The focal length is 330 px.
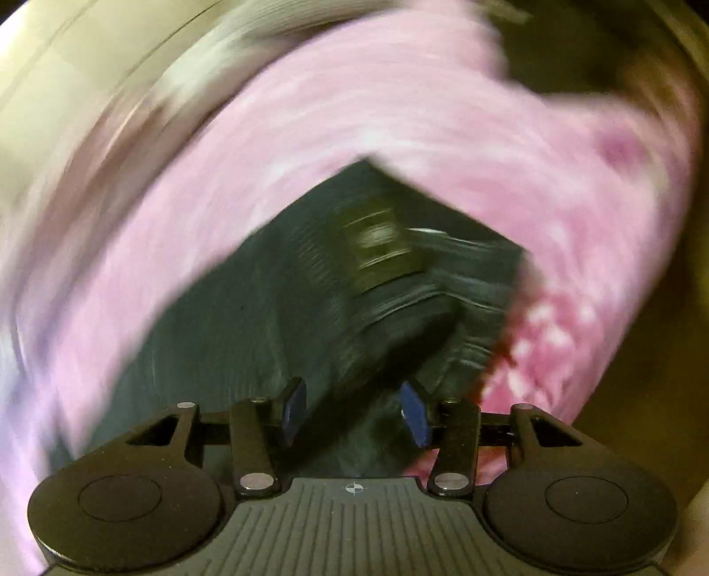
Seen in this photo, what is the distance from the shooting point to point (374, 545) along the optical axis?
4.4 centimetres

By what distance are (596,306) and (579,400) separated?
64mm

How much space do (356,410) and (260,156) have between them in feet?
1.315

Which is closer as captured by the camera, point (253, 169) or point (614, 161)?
point (614, 161)

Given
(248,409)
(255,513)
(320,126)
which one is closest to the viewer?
(255,513)

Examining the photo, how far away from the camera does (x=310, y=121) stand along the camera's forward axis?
426mm

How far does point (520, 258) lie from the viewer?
0.204m

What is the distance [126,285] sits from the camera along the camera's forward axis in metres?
0.487

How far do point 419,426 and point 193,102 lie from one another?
776 millimetres

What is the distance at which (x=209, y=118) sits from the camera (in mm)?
620

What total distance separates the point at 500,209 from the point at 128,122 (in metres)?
0.685

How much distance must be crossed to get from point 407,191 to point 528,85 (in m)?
0.216

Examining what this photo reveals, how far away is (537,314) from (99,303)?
0.702 meters

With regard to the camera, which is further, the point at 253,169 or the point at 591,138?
the point at 253,169

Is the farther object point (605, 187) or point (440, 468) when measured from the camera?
point (605, 187)

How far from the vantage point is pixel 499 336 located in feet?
0.653

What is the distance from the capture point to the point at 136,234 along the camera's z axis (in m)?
0.549

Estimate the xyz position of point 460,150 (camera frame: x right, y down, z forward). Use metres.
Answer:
(0.104, -0.156, 0.280)

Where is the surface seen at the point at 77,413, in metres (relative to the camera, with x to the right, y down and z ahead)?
(-0.498, 0.180, 0.439)

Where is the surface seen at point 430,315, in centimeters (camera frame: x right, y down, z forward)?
(5.0, 0.0, 20.7)

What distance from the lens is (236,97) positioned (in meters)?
0.607

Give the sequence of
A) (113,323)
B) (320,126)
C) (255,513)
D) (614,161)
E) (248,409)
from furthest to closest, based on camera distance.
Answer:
(113,323) → (320,126) → (614,161) → (248,409) → (255,513)

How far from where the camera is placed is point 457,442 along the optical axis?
2.89 inches
